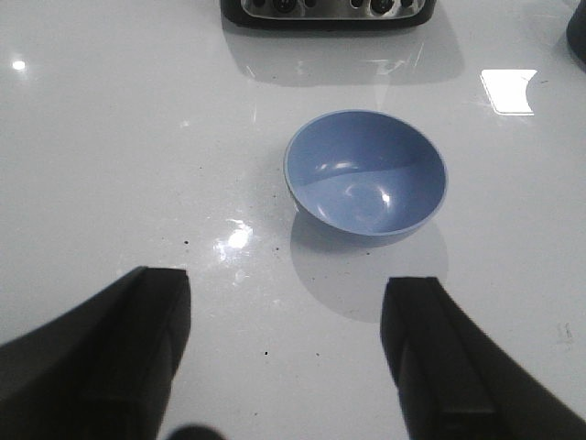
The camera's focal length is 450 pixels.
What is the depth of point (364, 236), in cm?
33.1
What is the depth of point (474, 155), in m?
0.460
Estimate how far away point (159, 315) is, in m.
0.094
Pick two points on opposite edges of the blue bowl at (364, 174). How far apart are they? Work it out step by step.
Actual span ~ 13.3 cm
Edge pixels: (290, 142), (440, 205)
Span in pixels = sqrt((440 - 290)**2 + (205 - 142)**2) = 163 px
